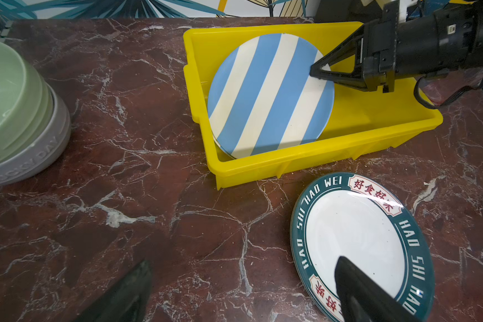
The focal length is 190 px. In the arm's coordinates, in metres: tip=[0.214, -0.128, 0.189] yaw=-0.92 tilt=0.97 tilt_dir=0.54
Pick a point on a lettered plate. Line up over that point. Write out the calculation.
Lettered plate: at (352, 220)
Going straight down, the gripper lands at: (221, 267)
Error right in the image ≈ 0.205 m
Error up in the image ≈ 0.059 m
Image right, in the arm's axes = (cos(yaw), sin(yaw)) = (cos(-0.92), sin(-0.92)) = (0.606, -0.796)
Image up, in the arm's axes = (-sin(yaw), cos(yaw)) = (0.796, 0.606)
Move = error right × image right + error up × image up = 0.205 × (0.606, -0.796) + 0.059 × (0.796, 0.606) = (0.171, -0.127) m
Target = tip + move = (0.214, -0.128) + (0.171, -0.127) = (0.385, -0.255) m
Length of the move = √(0.171² + (-0.127)²) = 0.213 m
Lined up to begin with (within 0.02 m)? 0.213 ≥ 0.02, so no
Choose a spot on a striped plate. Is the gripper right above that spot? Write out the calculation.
Striped plate: at (270, 105)
Going straight down, the gripper lands at: (221, 267)
Error right in the image ≈ 0.064 m
Error up in the image ≈ 0.210 m
Image right, in the arm's axes = (cos(yaw), sin(yaw)) = (cos(-0.92), sin(-0.92)) = (0.606, -0.796)
Image up, in the arm's axes = (-sin(yaw), cos(yaw)) = (0.796, 0.606)
Move = error right × image right + error up × image up = 0.064 × (0.606, -0.796) + 0.210 × (0.796, 0.606) = (0.206, 0.076) m
Target = tip + move = (0.214, -0.128) + (0.206, 0.076) = (0.420, -0.052) m
Length of the move = √(0.206² + 0.076²) = 0.220 m
Lined up (within 0.02 m)? 0.220 ≥ 0.02, so no
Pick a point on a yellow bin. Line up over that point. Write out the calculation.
Yellow bin: at (374, 120)
Going straight down, the gripper lands at: (221, 267)
Error right in the image ≈ 0.304 m
Error up in the image ≈ 0.246 m
Image right, in the arm's axes = (cos(yaw), sin(yaw)) = (cos(-0.92), sin(-0.92)) = (0.606, -0.796)
Image up, in the arm's axes = (-sin(yaw), cos(yaw)) = (0.796, 0.606)
Move = error right × image right + error up × image up = 0.304 × (0.606, -0.796) + 0.246 × (0.796, 0.606) = (0.380, -0.093) m
Target = tip + move = (0.214, -0.128) + (0.380, -0.093) = (0.594, -0.221) m
Length of the move = √(0.380² + (-0.093)²) = 0.391 m
Lined up to begin with (within 0.02 m)? 0.391 ≥ 0.02, so no
